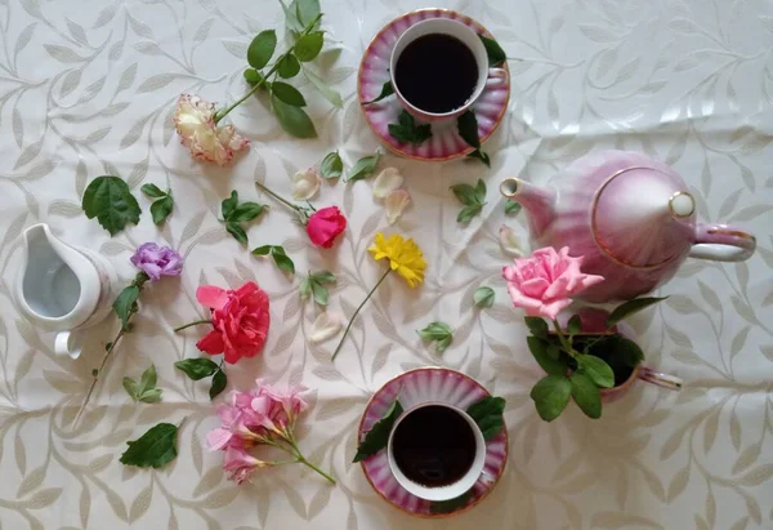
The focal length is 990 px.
Prompt: which is deeper the pink ceramic teapot @ (624, 221) or the teacup with black coffee @ (439, 68)
Response: the teacup with black coffee

Prompt: Tell me the distance from the viewpoint to the pink striped saucer @ (392, 106).
Response: 98.3 cm

Prompt: Distance of the teapot lid @ (643, 217) from the lens?
Response: 80.3 cm

Prompt: Give me the range from the camera to point (655, 1).
Response: 100.5 cm

Prompt: What's the range from the camera to the small green sprig @ (238, 215)?
Response: 98.5 cm

